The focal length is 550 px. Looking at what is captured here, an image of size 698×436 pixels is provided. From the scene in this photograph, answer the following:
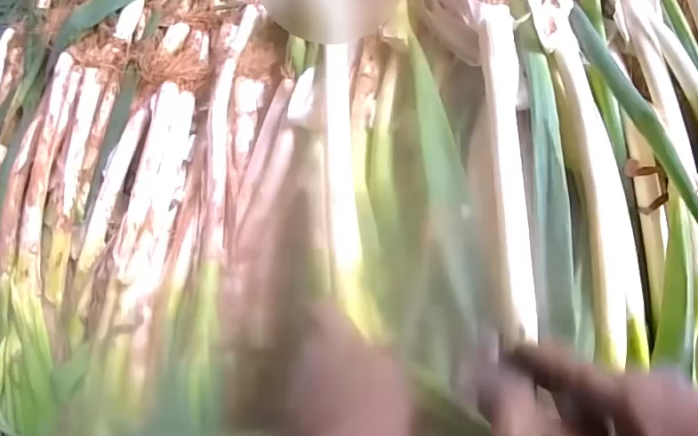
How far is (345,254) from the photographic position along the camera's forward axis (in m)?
0.425

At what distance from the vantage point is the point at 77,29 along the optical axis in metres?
0.570

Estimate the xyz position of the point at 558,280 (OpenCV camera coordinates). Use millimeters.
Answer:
(161, 46, 397)

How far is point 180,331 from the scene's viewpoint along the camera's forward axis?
519 millimetres

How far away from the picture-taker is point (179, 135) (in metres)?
0.569

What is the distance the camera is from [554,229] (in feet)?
1.329

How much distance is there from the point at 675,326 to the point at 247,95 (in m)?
0.463

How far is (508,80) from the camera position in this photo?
17.30 inches

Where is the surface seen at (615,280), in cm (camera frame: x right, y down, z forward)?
(20.3, 4.4, 38.1)

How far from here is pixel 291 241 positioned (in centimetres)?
51.0

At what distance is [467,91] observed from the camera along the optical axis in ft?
1.528

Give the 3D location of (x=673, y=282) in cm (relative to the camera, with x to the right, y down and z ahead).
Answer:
(26.8, 4.7, 39.5)

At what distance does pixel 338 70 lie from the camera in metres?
0.495
